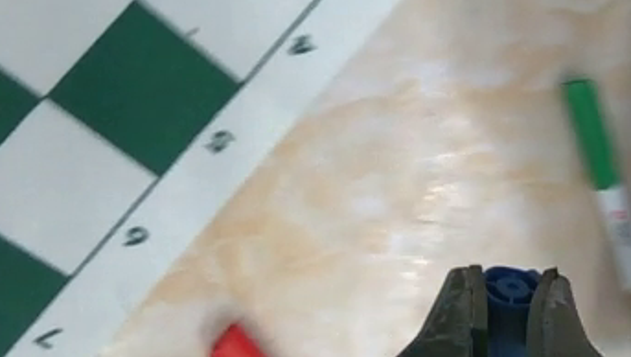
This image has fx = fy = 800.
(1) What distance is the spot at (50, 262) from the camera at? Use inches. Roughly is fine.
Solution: 10in
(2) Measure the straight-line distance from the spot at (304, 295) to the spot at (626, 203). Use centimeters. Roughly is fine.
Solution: 12cm
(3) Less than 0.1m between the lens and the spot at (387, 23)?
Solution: no
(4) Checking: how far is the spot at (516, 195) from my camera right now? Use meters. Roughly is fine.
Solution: 0.27m
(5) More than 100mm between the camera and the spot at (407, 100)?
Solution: yes
